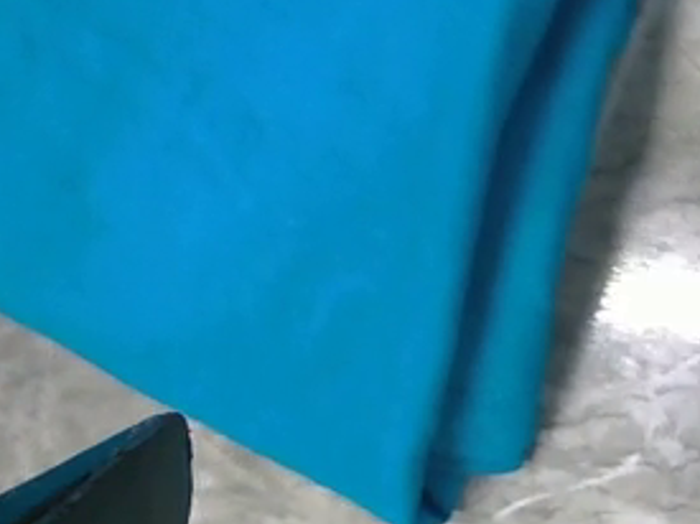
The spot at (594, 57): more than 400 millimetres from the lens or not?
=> no
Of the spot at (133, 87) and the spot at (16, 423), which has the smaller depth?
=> the spot at (133, 87)
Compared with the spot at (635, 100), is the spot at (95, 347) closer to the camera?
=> no
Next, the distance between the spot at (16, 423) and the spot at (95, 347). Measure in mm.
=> 113 millimetres
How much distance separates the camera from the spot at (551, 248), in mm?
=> 207 millimetres
